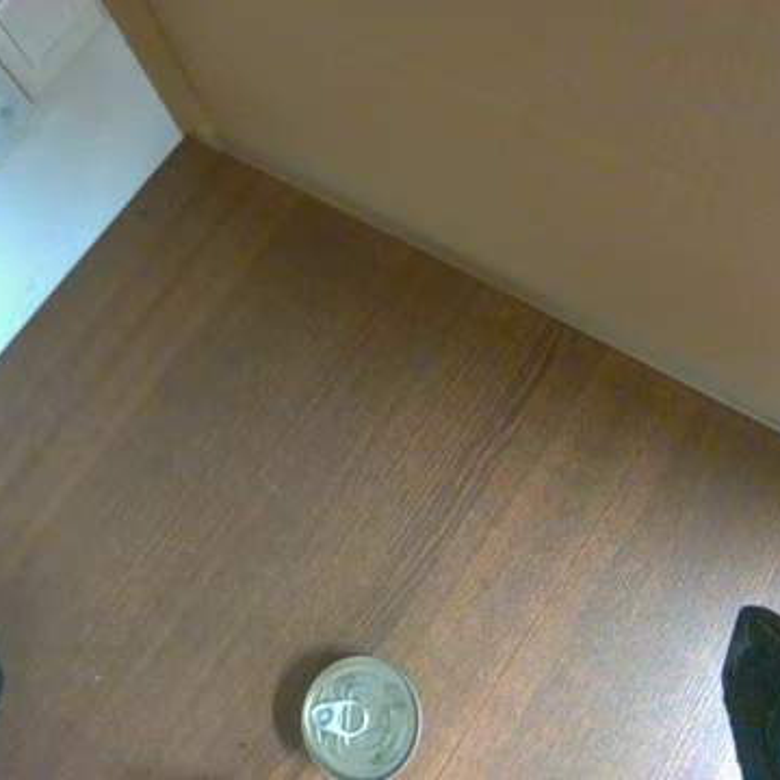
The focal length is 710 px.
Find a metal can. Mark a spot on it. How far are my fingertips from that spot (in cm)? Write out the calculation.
Where the fingertips would meet: pixel (365, 646), depth ≈ 9.5 cm
Metal can: pixel (360, 713), depth ≈ 44.4 cm
Ahead = object depth − fingertip depth = 44.4 − 9.5 = 34.9 cm
Right of the fingertips ≈ -0.3 cm
Down from the fingertips ≈ 17.2 cm
Straight-line distance = √(ahead² + right² + down²) = √(34.9² + (-0.3)² + 17.2²) = 38.9 cm
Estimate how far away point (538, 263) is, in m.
0.510
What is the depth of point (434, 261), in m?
0.593
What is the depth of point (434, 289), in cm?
58.3
